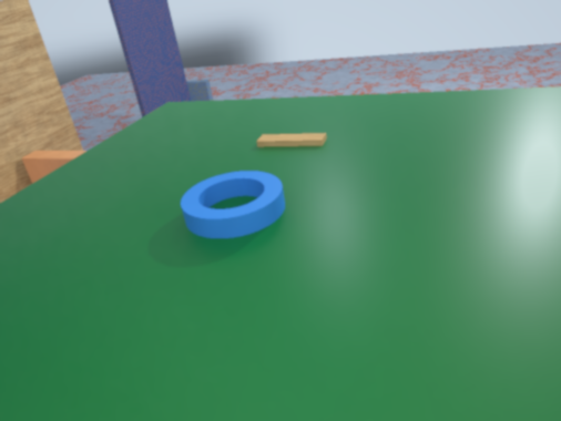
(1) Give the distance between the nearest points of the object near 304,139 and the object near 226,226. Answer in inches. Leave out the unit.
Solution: 5.4
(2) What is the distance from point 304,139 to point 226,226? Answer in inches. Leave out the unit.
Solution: 10.1
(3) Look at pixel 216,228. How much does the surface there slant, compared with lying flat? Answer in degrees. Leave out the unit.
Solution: 90
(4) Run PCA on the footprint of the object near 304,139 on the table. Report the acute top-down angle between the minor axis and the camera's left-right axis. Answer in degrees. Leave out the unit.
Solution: 68
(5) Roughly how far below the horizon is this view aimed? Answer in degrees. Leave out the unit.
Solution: 28
